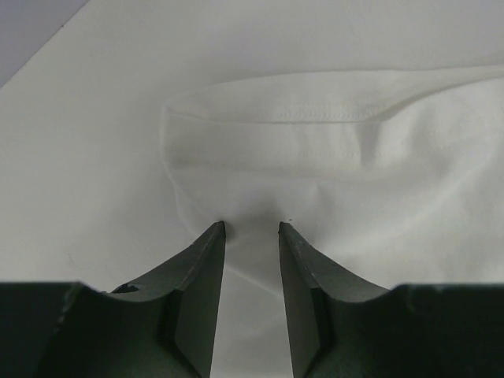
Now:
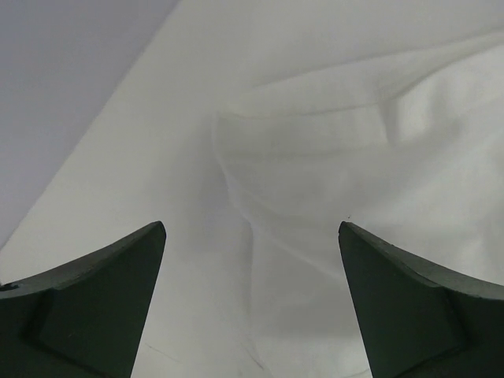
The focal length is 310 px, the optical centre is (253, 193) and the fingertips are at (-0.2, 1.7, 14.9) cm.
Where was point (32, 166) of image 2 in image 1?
out of view
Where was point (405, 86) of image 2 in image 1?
[389, 108]
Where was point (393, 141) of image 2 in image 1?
[367, 165]
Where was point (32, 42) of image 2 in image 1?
out of view
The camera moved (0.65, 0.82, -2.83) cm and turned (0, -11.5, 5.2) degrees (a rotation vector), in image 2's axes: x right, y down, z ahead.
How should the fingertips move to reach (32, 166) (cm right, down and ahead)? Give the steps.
In image 1: out of view, so can't triangulate
Estimated depth: about 26.1 cm
Right of the camera: about -18.9 cm
Down from the camera: about -2.3 cm
Offset = (right, down, depth) - fingertips = (-18.9, -2.3, 26.1) - (-0.2, 1.7, 14.9) = (-18.7, -4.0, 11.2) cm
Between the fingers? no
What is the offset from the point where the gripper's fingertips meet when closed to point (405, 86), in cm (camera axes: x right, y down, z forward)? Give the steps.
In image 1: (389, 108)
Lens distortion: small
Corrected for the turn = (389, 108) rotated by (0, 11.5, -5.2) degrees = (462, 82)
Shift in x = 462 - 405 = 57 px
Pixels from centre = 462 - 253 = 209 px
Depth = (focal length * move right - pixels from centre * move ahead) / shift = (310 * 0.65 - 209 * (-2.83)) / 57 = (201.5 - (-591.47)) / 57 = 792.97 / 57 = 13.9 cm
Right of the camera = (x - centre x) * depth / focal length = (405 - 253) * 13.9 / 310 = 6.8 cm
Down from the camera = (y - centre y) * depth / focal length = (86 - 193) * 13.9 / 310 = -4.8 cm
Offset = (right, down, depth) - fingertips = (6.8, -4.8, 13.9) - (-0.2, 1.7, 14.9) = (7.0, -6.5, -1.0) cm
Between the fingers? no
